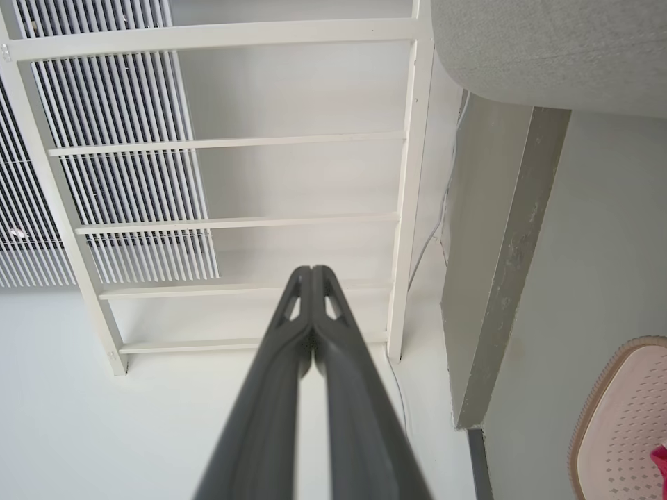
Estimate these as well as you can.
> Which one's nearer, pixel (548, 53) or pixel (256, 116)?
Pixel (548, 53)
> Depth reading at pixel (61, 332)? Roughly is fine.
108 cm
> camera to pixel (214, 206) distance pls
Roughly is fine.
103 cm
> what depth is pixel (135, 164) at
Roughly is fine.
82 cm
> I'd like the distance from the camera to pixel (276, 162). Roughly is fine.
100 cm
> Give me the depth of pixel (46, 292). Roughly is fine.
112 cm
